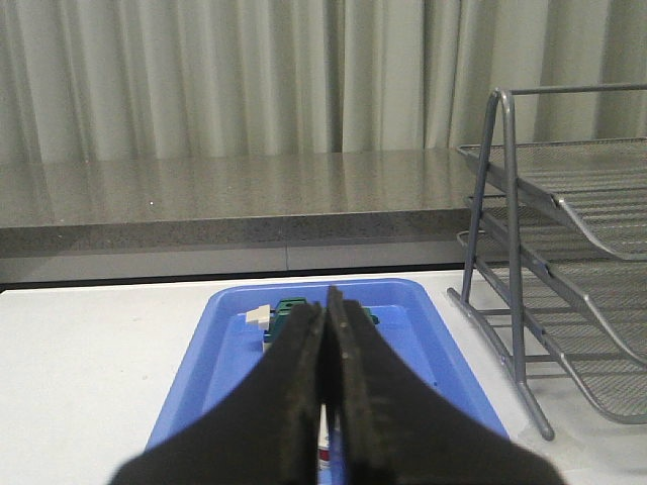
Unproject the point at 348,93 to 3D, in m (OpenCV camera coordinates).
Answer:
(0.060, -0.322, 1.261)

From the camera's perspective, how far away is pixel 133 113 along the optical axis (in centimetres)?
129.8

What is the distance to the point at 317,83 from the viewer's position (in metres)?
1.26

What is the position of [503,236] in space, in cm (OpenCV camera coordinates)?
(17.6, 1.7, 48.9)

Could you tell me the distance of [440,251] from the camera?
737 mm

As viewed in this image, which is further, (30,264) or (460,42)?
(460,42)

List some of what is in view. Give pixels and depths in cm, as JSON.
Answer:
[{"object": "blue tray", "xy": [227, 334], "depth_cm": 56.9}, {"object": "rack", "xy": [566, 293], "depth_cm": 37.4}]

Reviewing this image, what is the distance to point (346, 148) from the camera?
4.259ft

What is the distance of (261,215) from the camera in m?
0.72

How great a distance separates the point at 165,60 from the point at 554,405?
115.7cm

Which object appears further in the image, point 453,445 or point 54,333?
point 54,333

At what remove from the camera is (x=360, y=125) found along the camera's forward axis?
1.31m

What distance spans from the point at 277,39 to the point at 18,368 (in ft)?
3.13

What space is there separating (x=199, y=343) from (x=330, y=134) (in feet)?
2.93

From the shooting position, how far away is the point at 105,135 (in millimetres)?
1277

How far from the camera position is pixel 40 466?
1.284 ft

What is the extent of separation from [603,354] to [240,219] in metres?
0.47

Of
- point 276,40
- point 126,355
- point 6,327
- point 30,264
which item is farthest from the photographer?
point 276,40
